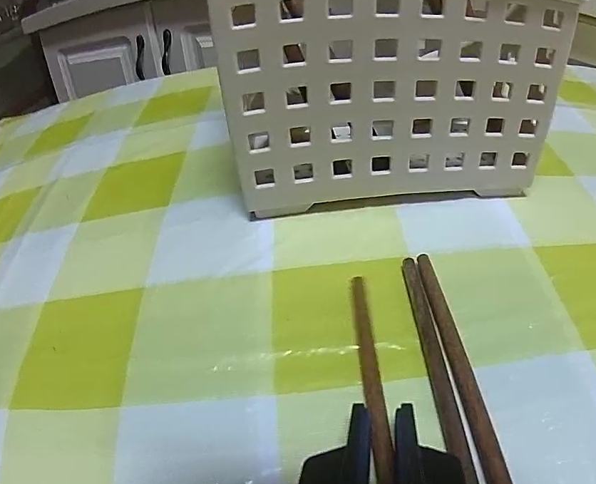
How far is point (x=181, y=132) from point (x=31, y=222)? I need it in cm. Format: JSON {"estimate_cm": 11.7}
I want to know how far point (x=502, y=174) is from point (x=448, y=353). I need it in cm. Format: JSON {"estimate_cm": 10.1}
Of the two, point (x=31, y=222) and point (x=376, y=192), which is closest to the camera? Format: JSON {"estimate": "point (x=376, y=192)"}
Please report the distance between the lens and point (x=502, y=174). I need it in cm. Format: JSON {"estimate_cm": 19.4}
Does point (x=181, y=132) fall at a range of less than 37 centimetres from the camera? Format: JSON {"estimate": true}
Which is closest to the camera between point (x=270, y=467) and point (x=124, y=236)? Format: JSON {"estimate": "point (x=270, y=467)"}
Find the depth of point (x=448, y=353). I need it in cm. Format: JSON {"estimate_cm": 14.0}
Not the pixel distance, the real one: how far is point (x=124, y=236) from point (x=270, y=467)? I need it in cm. Format: JSON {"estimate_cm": 14.2}
